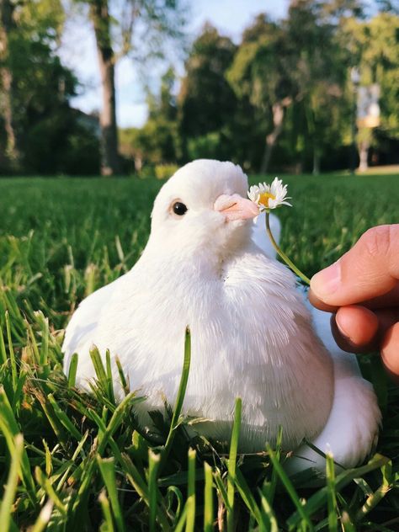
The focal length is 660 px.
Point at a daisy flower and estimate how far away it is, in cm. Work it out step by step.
Pixel: (267, 204)
Endpoints: (263, 183), (307, 284)
Size in pixels = sqrt((307 - 263)^2 + (284 - 183)^2) = 110 px
True size: about 4.7 cm
Distance = focal length * true size / size in pixels = 660 * 4.7 / 110 = 28.2 cm
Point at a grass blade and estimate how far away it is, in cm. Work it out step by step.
Pixel: (178, 398)
Endpoints: (160, 469), (188, 329)
Size in pixels = sqrt((188 - 160)^2 + (469 - 329)^2) = 143 px
True size: about 5.7 cm
Distance = focal length * true size / size in pixels = 660 * 5.7 / 143 = 26.3 cm
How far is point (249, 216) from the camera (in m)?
0.293
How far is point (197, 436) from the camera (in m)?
0.278
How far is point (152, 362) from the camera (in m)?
0.276
